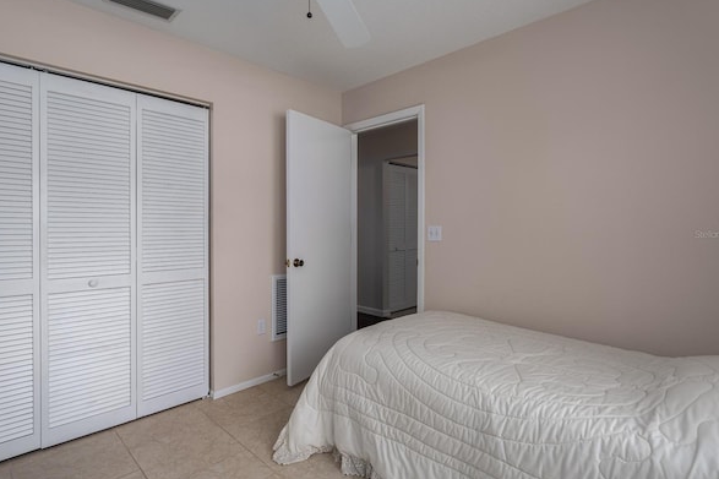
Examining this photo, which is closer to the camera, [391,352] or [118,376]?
[391,352]

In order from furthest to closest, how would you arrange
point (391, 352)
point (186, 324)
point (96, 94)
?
point (186, 324) > point (96, 94) > point (391, 352)

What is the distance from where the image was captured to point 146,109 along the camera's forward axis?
224cm

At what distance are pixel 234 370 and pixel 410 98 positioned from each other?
2.40 metres

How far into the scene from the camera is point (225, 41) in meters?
2.36

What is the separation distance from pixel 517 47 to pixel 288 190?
5.64ft

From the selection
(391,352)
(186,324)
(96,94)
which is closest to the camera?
(391,352)

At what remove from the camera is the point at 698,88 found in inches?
68.2

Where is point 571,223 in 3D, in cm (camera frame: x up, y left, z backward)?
(9, -117, -210)

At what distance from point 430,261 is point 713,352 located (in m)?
1.50

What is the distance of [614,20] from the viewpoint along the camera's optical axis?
1933 mm

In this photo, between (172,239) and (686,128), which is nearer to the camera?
(686,128)

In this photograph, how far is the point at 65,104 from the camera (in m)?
1.95

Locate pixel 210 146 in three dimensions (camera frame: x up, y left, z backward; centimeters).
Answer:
(65, 105, -254)

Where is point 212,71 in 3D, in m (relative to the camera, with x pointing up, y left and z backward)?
(1.15, 1.01, -2.49)

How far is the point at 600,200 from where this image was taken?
2.00 m

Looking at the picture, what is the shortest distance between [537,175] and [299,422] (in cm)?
189

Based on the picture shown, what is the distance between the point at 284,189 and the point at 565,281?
2032 millimetres

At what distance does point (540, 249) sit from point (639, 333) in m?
0.61

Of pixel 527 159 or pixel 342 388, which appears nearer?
pixel 342 388

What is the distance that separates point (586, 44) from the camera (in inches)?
79.7

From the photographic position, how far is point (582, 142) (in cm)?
205

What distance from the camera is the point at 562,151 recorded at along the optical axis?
6.94ft
